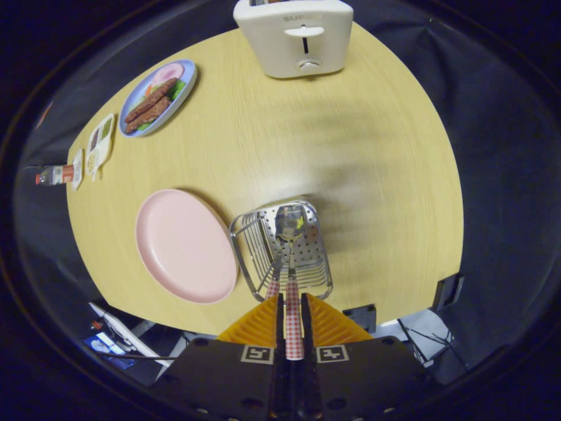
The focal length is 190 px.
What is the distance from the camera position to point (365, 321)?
241 mm

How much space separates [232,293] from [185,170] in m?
0.24

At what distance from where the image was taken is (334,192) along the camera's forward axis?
0.23m

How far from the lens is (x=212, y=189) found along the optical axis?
0.26 metres

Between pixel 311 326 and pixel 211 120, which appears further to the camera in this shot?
pixel 211 120

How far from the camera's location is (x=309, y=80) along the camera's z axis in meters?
0.22

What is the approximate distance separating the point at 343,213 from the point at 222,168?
0.596 ft

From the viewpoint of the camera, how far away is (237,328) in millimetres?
83

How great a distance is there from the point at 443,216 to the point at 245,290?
0.35m

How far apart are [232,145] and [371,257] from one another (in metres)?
0.27

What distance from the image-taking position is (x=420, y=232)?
0.726 feet

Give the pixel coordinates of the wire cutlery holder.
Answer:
[281, 248]

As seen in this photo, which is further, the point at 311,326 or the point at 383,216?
the point at 383,216

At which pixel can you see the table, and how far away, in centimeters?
(327,146), 23.0 centimeters

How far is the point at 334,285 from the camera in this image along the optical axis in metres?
0.25

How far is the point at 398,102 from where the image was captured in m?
0.20

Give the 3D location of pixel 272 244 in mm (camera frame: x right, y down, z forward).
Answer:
(-11, 53, 256)

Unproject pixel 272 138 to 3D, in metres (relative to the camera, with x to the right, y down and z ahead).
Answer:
(-0.013, -0.111, 0.239)

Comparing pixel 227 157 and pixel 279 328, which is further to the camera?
pixel 227 157
